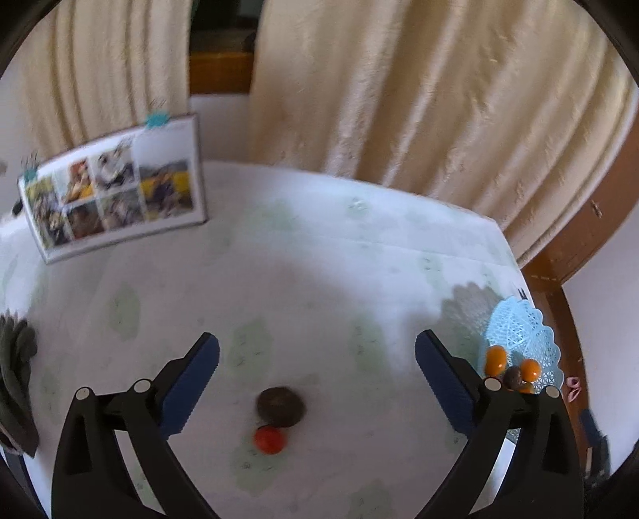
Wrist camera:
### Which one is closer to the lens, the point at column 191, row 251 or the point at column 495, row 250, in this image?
The point at column 191, row 251.

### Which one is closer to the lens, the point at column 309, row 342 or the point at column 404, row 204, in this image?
The point at column 309, row 342.

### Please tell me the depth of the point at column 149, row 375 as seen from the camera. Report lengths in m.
0.181m.

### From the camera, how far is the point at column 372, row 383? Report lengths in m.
0.227m.

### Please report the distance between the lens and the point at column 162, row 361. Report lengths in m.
0.193m.

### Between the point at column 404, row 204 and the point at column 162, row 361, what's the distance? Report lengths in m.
0.414m.

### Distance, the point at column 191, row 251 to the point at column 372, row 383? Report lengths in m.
0.254m.

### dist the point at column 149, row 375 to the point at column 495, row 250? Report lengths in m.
0.593m.

